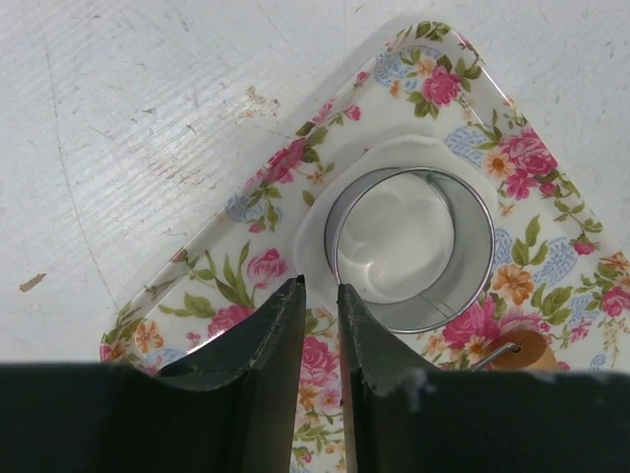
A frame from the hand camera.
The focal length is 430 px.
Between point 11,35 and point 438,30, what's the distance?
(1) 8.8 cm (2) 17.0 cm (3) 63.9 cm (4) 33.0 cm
2
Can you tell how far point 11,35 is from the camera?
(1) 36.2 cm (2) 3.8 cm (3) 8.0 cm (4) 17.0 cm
4
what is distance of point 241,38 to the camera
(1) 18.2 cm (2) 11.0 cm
1
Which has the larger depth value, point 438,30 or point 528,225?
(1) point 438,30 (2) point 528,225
2
